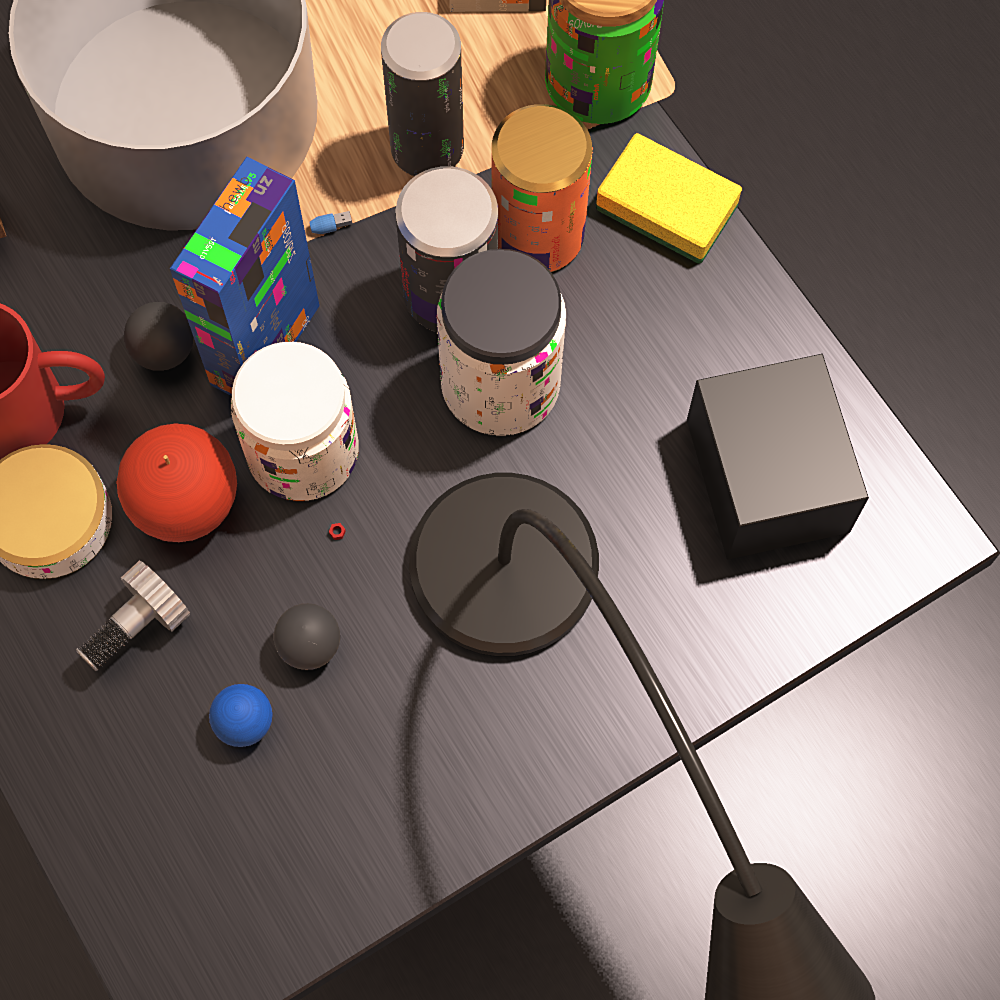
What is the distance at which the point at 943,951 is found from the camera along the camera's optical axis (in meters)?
2.002

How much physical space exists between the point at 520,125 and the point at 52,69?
1.195 ft

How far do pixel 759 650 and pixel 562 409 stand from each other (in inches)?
8.40

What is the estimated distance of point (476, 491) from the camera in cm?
123.5

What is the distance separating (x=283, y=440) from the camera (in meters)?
1.157

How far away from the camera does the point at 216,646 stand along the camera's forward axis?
47.86 inches

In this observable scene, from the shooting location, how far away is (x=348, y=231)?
1323mm

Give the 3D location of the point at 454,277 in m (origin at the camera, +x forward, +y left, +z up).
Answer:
(1.168, 0.029, 0.140)

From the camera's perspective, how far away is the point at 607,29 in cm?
124.3

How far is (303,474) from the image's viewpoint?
1.201 metres

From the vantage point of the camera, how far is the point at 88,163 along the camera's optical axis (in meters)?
1.257

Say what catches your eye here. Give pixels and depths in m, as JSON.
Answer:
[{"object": "jar", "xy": [295, 421], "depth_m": 1.162}, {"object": "can", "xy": [51, 511], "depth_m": 1.211}]

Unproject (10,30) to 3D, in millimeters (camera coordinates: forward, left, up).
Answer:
(1245, 328, 315)

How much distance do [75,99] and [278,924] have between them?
24.25 inches

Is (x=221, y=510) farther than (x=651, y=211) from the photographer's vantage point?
No

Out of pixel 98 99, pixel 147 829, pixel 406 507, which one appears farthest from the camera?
pixel 98 99

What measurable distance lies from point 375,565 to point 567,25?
1.266 feet

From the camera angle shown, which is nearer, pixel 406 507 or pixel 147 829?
pixel 147 829
